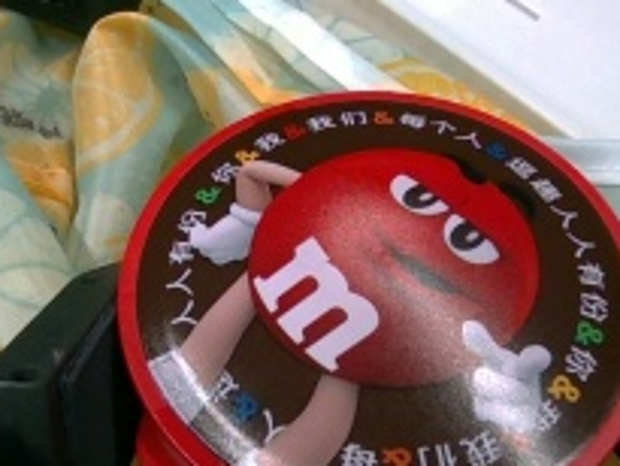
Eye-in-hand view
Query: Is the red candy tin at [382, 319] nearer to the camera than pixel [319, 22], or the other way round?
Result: the red candy tin at [382, 319]
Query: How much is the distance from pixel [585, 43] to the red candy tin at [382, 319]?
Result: 18.7 centimetres
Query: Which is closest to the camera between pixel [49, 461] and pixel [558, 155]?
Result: pixel [49, 461]
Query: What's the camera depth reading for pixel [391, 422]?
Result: 7.1 centimetres
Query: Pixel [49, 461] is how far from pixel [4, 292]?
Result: 5.1 centimetres
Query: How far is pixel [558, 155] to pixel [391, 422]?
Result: 4.4 centimetres
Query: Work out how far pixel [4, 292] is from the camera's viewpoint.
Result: 11.0 centimetres
